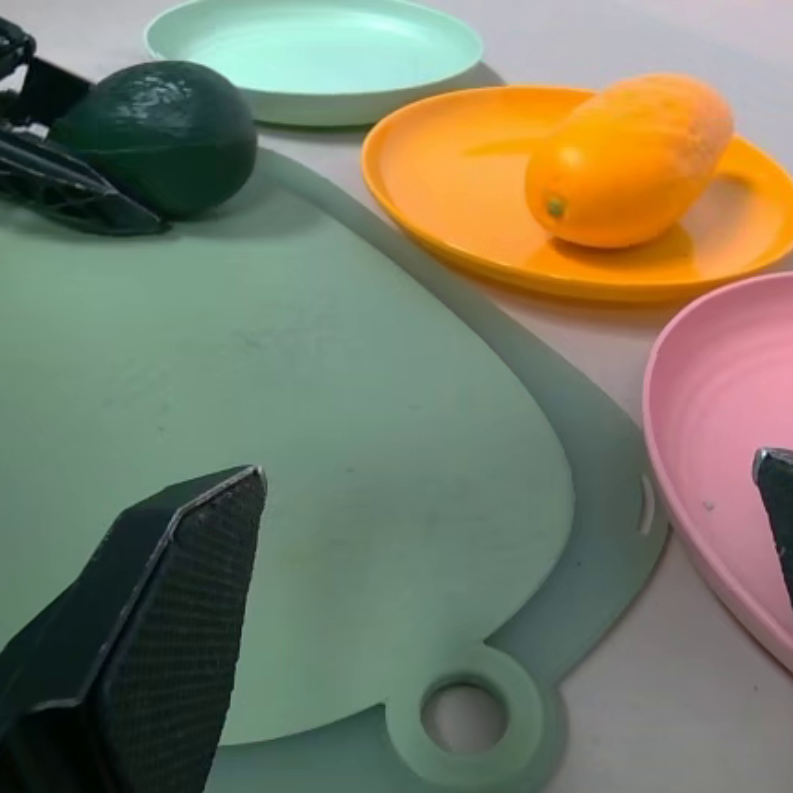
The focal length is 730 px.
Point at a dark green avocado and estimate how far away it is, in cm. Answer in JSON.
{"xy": [166, 128], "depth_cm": 26.0}
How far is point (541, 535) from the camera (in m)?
0.19
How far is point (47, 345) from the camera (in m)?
0.23
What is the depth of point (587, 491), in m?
0.20
